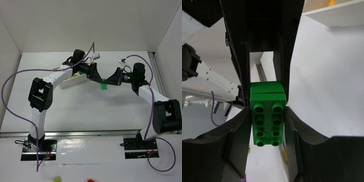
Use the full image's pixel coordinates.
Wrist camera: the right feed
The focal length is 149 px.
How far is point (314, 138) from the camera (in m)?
0.071
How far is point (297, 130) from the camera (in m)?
0.085
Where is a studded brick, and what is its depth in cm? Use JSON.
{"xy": [267, 121], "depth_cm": 14.2}
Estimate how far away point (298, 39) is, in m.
0.548
